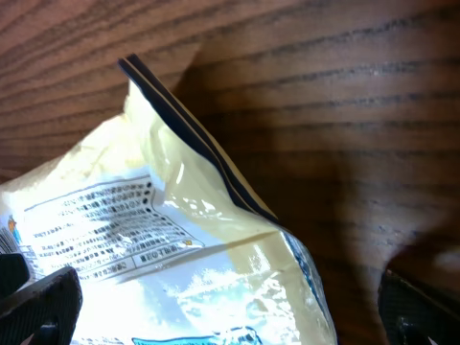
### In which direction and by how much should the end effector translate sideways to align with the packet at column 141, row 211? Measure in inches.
Left by 1.2 in.

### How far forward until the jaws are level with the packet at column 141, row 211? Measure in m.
0.017 m.

